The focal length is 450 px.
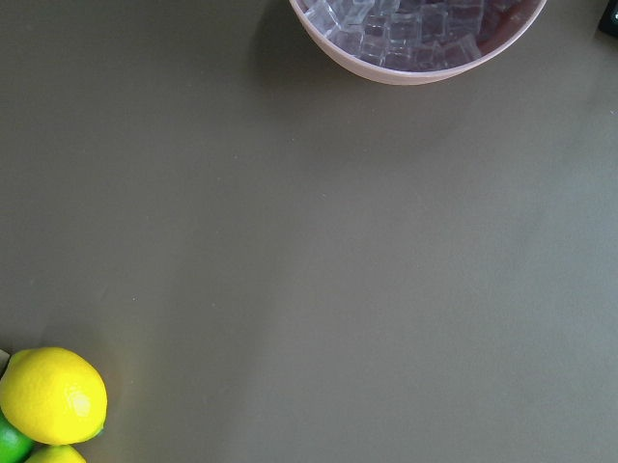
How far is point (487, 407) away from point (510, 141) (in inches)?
9.32

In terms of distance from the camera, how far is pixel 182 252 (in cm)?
39.8

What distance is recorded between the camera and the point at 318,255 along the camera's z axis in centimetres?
39.7

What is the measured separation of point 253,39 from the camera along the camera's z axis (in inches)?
15.80

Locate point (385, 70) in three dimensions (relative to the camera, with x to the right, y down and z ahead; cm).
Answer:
(5.3, -11.1, 31.2)

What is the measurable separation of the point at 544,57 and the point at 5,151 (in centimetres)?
49.2

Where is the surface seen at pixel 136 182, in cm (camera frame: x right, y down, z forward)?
(-15.5, -4.2, 40.0)

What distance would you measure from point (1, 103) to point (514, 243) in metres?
0.477

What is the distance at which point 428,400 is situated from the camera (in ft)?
1.290

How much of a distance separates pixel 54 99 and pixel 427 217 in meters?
0.351

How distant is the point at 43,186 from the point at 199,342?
0.198m

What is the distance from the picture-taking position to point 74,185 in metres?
0.400

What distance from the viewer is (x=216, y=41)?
40.2 centimetres

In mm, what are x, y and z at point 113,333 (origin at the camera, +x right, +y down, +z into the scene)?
(-175, 92, 397)

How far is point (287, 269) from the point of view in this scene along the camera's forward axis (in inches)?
15.63

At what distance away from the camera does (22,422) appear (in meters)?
0.341

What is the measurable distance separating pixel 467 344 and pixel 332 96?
0.823 ft

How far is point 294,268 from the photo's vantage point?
1.302 feet
